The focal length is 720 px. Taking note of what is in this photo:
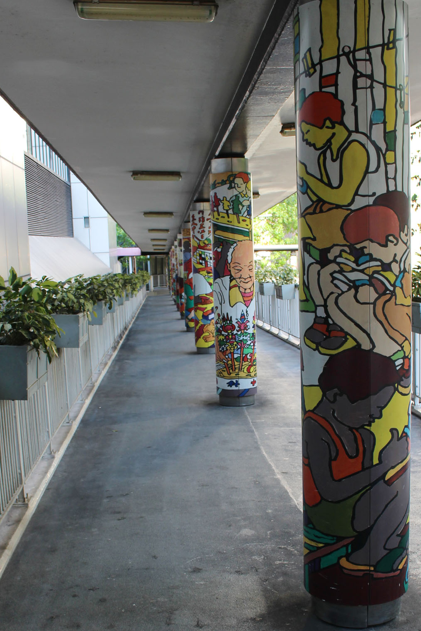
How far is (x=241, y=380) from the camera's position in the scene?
11610mm

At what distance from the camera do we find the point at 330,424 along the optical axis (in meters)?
4.14

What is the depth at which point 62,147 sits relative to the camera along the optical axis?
449 inches

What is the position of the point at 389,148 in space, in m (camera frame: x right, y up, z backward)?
(1.00, 0.92, -4.08)

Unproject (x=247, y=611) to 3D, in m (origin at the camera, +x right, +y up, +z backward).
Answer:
(0.24, -1.90, -4.44)

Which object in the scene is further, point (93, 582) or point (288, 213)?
point (288, 213)

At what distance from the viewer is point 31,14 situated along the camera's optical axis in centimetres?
536

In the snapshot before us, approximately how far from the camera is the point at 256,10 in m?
5.42

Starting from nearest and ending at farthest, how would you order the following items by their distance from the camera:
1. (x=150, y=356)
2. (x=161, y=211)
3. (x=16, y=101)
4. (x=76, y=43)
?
(x=76, y=43), (x=16, y=101), (x=150, y=356), (x=161, y=211)

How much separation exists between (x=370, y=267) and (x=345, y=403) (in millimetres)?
783

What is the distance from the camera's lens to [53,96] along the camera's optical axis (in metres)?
7.96

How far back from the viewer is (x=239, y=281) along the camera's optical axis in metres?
11.6

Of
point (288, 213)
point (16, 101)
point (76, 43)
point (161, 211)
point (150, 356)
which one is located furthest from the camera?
point (288, 213)

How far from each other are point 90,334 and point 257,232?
1853 inches

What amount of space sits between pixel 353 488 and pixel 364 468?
14 cm

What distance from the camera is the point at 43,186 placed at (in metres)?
26.9

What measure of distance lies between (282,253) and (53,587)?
47711mm

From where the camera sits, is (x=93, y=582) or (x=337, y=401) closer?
(x=337, y=401)

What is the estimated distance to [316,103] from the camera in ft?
13.6

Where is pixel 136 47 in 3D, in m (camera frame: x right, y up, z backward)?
(-0.62, 2.24, -6.26)

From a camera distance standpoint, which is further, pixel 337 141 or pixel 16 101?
pixel 16 101

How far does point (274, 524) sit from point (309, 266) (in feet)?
8.99

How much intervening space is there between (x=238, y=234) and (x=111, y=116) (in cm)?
306
